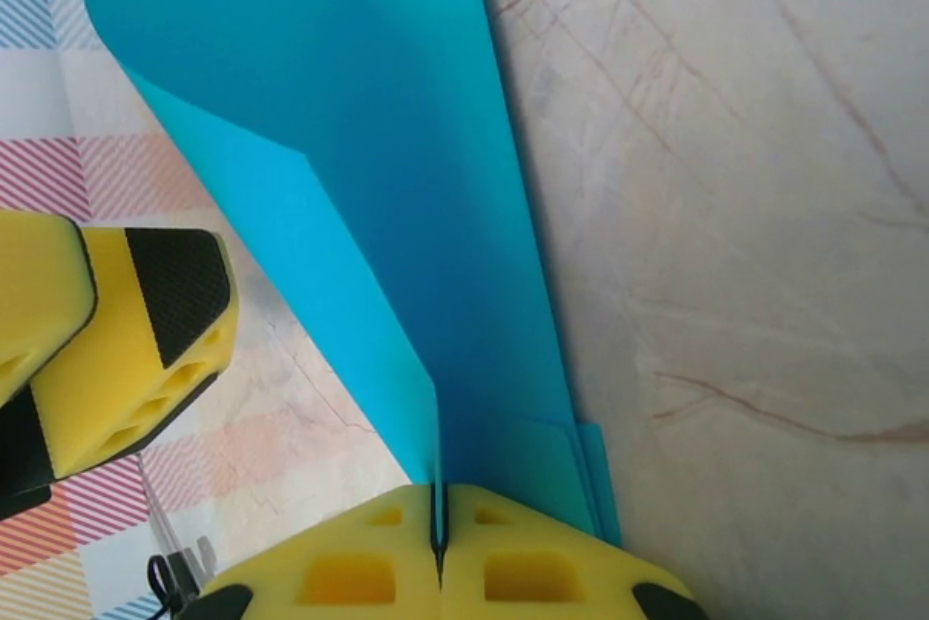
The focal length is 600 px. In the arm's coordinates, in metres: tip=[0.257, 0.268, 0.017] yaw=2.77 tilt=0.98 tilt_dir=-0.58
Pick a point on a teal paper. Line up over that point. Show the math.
Teal paper: at (313, 62)
Going straight down, the gripper lands at: (483, 499)
Error right in the picture ≈ -0.018 m
Error up in the picture ≈ 0.067 m
Picture right, in the arm's axes = (cos(yaw), sin(yaw)) = (cos(2.77), sin(2.77)) = (-0.932, 0.363)
Picture up, in the arm's axes = (-sin(yaw), cos(yaw)) = (-0.363, -0.932)
Move = error right × picture right + error up × picture up = -0.018 × (-0.932, 0.363) + 0.067 × (-0.363, -0.932) = (-0.008, -0.069) m
New position = tip + move = (0.257, 0.268) + (-0.008, -0.069) = (0.249, 0.199) m
Length of the move = √((-0.008)² + (-0.069)²) = 0.069 m
Lined up before moving (within 0.02 m)? 0.069 ≥ 0.02, so no
